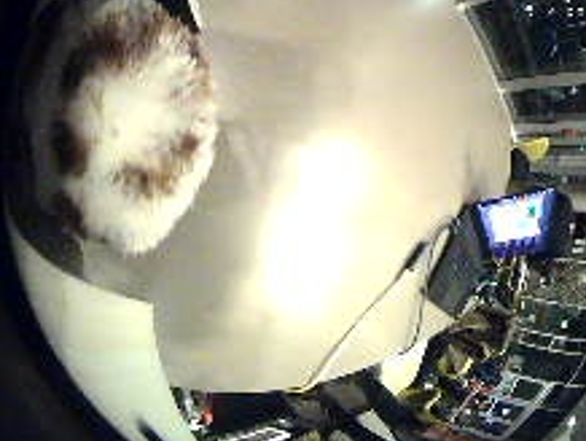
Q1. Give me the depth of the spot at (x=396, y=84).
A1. That's 22.7 centimetres.

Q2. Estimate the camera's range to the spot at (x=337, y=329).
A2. Around 29.3 centimetres.

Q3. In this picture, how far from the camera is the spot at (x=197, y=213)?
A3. I'd say 18.8 centimetres.

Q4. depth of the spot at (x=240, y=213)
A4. It's roughly 20.3 centimetres from the lens.

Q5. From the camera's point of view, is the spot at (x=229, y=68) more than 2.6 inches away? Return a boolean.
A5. True

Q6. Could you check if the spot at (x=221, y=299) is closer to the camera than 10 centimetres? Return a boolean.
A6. False

